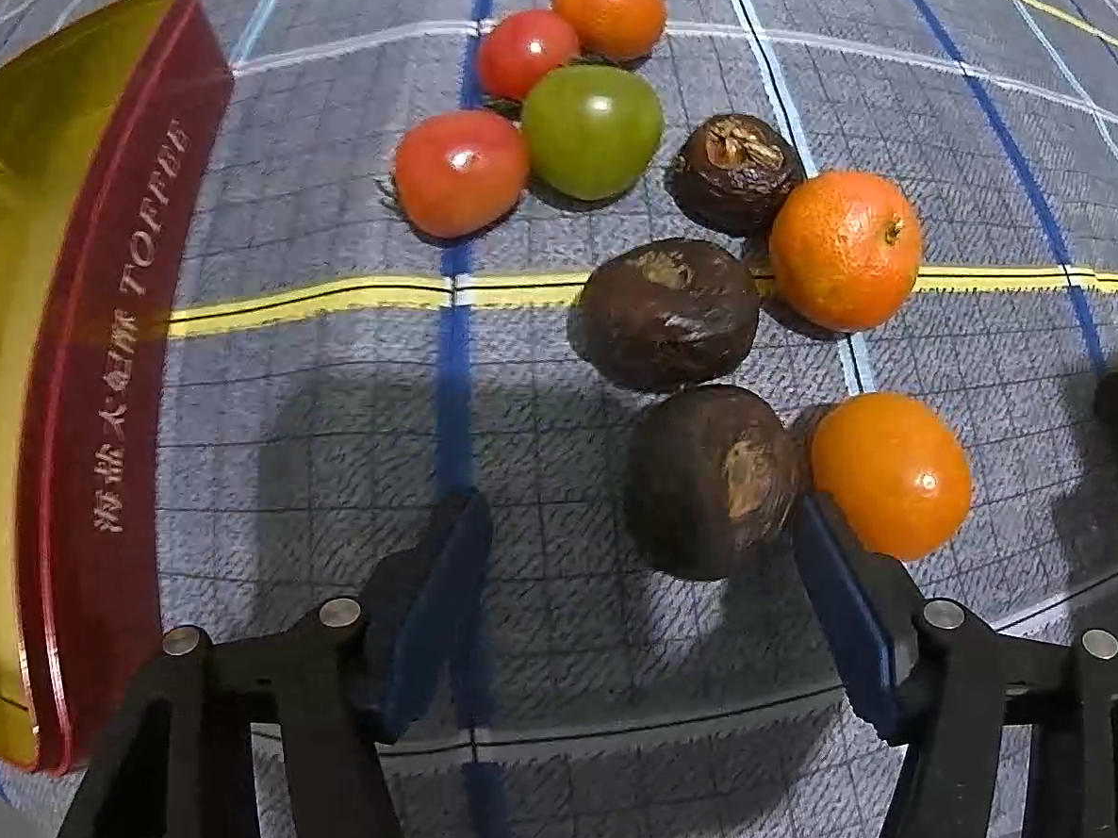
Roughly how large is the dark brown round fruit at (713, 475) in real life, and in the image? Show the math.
Actual span ≈ 3.8 cm
Edge pixels: (702, 579), (723, 386)
Span in pixels = √((723 - 702)² + (579 - 386)²) = 194 px
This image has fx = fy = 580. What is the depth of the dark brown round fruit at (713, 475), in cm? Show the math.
Distance from the camera = focal length × actual span / span in pixels = 580 × 3.8 / 194 = 11.4 cm
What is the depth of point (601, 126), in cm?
13.3
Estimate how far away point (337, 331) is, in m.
0.133
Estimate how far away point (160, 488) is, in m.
0.110
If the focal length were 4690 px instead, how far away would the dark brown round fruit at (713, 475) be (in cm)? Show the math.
Distance from the camera = focal length × actual span / span in pixels = 4690 × 3.8 / 194 = 91.9 cm
